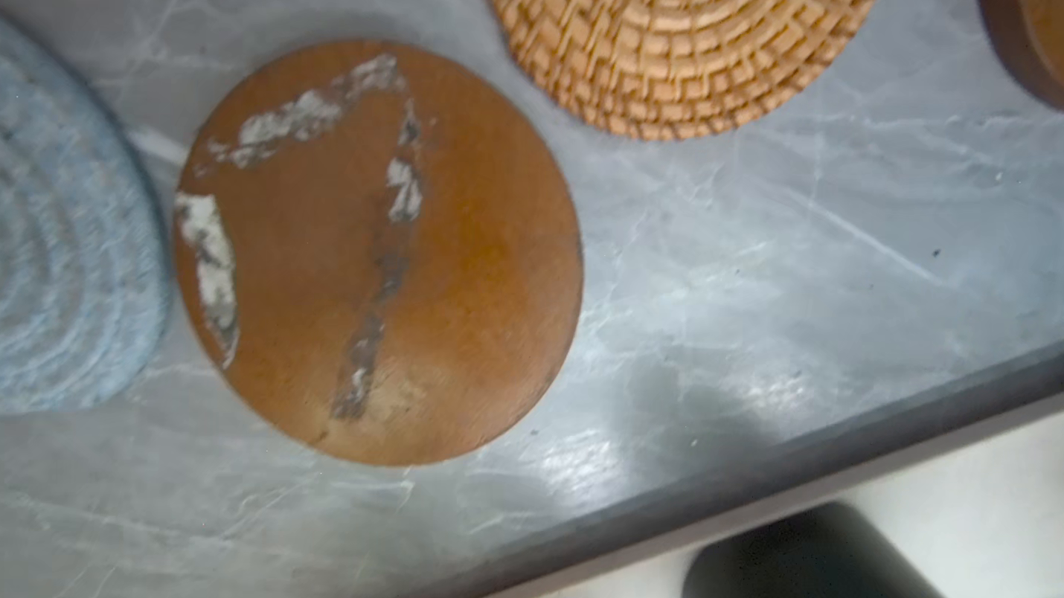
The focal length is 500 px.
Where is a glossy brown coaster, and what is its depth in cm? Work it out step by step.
Position in the image: (382, 254)
Edges: (189, 311), (568, 194)
Span in the image = sqrt((568 - 189)^2 + (311 - 194)^2) = 397 px
Physical span: about 10.7 cm
Depth = focal length * physical span / span in the image = 500 * 10.7 / 397 = 13.5 cm
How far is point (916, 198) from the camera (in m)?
0.149
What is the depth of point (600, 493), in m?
0.180
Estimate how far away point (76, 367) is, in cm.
14.4
